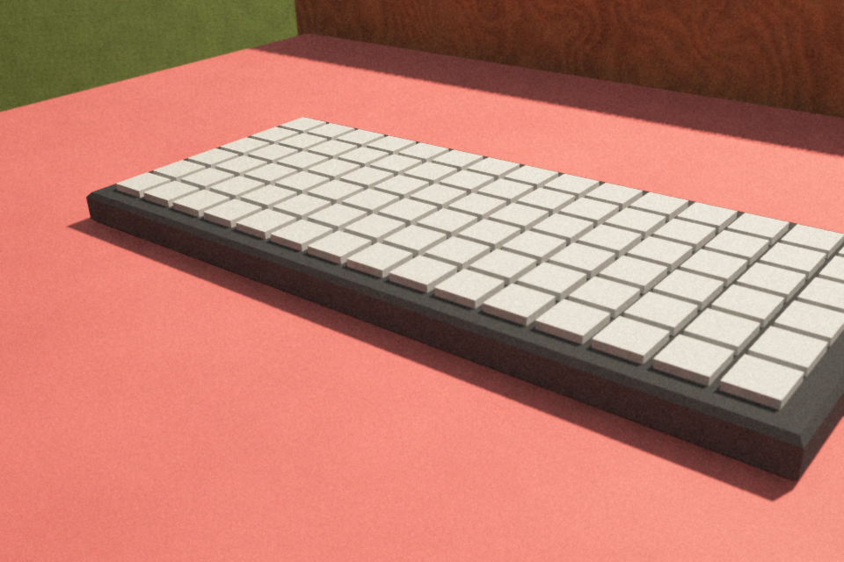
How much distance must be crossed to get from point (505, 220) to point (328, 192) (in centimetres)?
7.7

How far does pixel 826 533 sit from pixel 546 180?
7.78 inches

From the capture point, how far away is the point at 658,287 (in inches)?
11.60

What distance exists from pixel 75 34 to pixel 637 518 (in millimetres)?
3324

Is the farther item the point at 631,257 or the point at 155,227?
the point at 155,227

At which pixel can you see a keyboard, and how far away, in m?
(529, 276), 0.305 m

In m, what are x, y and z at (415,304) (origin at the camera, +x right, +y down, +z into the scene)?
(-0.002, 0.007, 0.298)

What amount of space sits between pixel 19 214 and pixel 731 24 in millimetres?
376

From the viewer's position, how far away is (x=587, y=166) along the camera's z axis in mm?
444

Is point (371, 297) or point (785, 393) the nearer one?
point (785, 393)

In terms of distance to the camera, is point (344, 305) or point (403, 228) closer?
point (344, 305)

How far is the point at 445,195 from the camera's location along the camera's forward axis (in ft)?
1.220

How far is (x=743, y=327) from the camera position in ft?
0.888

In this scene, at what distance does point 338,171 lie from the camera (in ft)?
1.317

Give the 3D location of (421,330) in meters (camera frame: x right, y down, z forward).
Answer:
(0.000, 0.016, 0.299)

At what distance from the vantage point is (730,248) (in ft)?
1.042

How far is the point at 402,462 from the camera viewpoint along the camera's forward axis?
249mm

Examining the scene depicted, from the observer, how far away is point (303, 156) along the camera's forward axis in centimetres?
42.1
